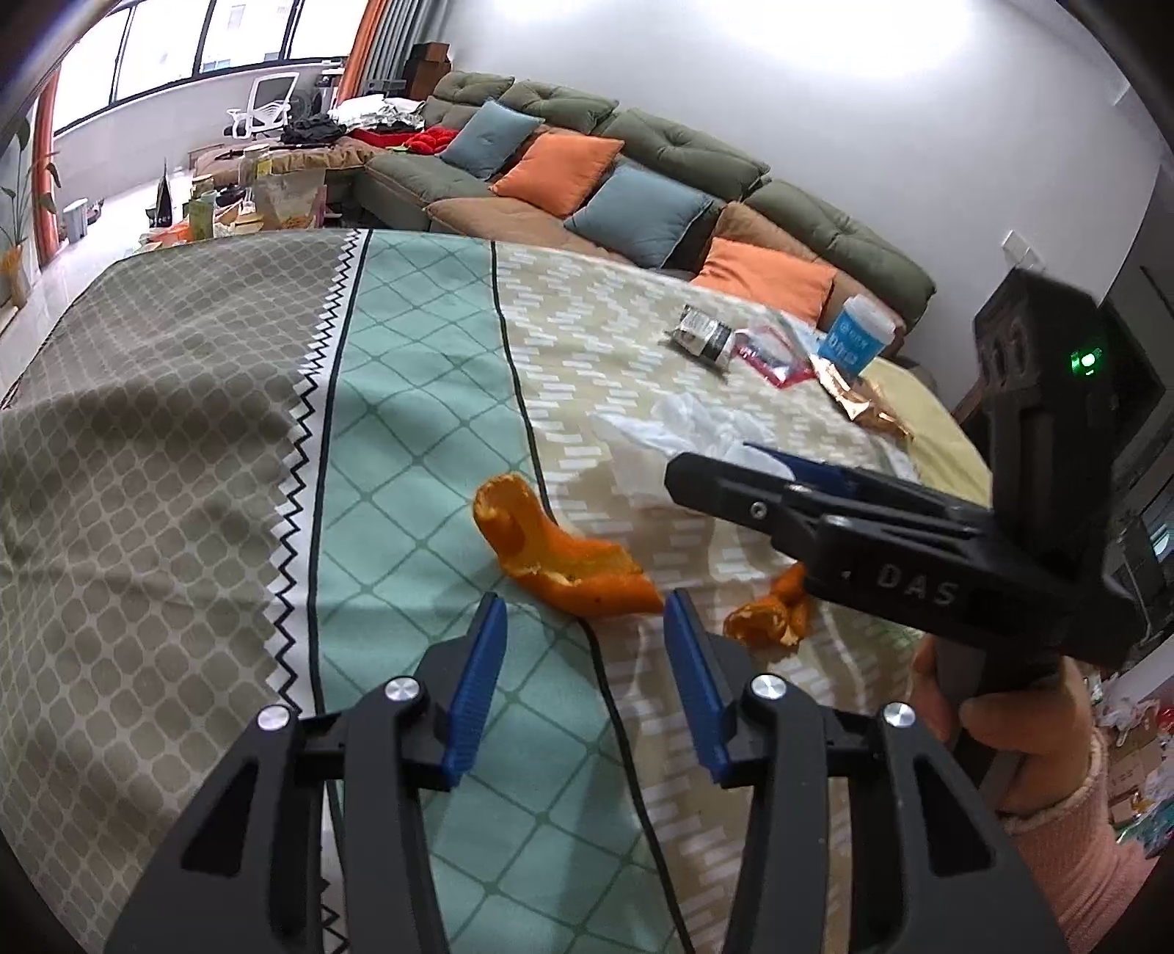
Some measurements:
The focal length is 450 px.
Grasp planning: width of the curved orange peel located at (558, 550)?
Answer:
2.3cm or so.
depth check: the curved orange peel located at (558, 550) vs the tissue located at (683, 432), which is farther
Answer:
the tissue
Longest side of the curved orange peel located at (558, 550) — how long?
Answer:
About 6.0cm.
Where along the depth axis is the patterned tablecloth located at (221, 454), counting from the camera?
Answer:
The depth is 11.7cm.
